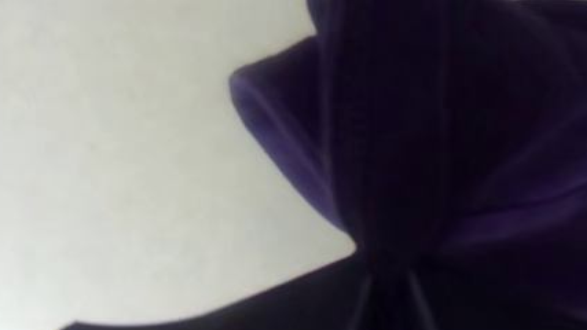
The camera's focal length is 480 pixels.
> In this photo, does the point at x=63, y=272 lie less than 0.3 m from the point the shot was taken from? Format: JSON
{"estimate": true}
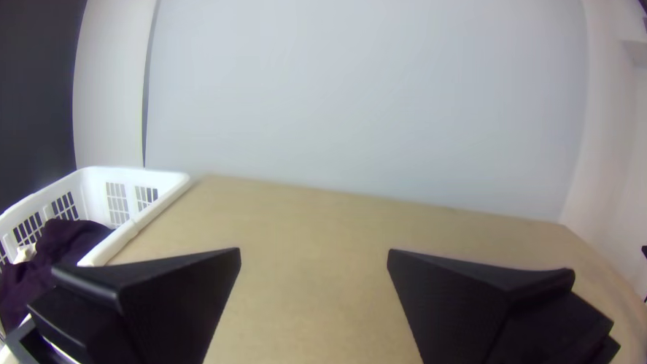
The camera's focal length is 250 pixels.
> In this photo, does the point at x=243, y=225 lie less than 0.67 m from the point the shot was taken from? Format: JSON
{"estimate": true}
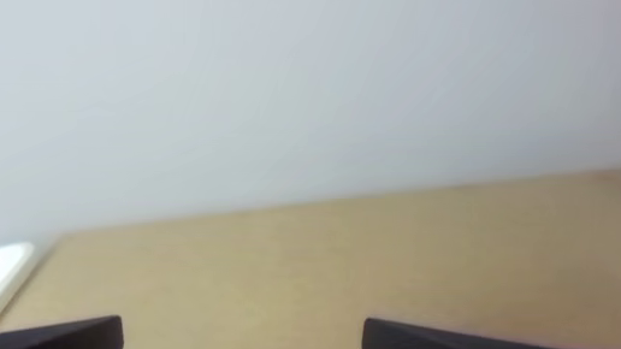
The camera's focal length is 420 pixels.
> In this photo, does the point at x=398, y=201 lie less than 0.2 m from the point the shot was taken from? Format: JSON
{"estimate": false}
